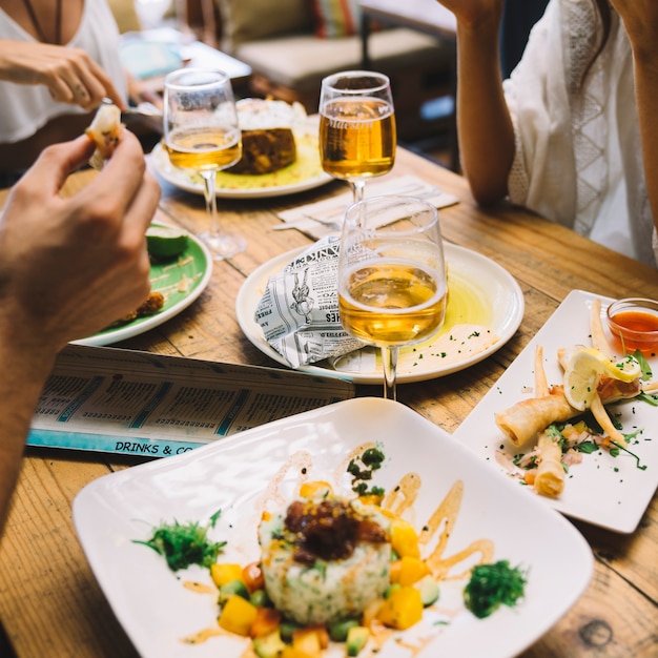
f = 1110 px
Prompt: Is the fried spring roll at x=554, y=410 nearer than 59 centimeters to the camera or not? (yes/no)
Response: No

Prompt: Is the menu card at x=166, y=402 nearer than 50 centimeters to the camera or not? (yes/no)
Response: No

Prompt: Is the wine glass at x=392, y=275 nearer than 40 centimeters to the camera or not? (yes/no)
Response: No

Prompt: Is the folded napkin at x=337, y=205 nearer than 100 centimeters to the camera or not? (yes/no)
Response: No

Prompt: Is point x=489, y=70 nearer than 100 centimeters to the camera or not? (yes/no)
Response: No

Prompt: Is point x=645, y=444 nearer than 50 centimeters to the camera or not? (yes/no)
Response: No

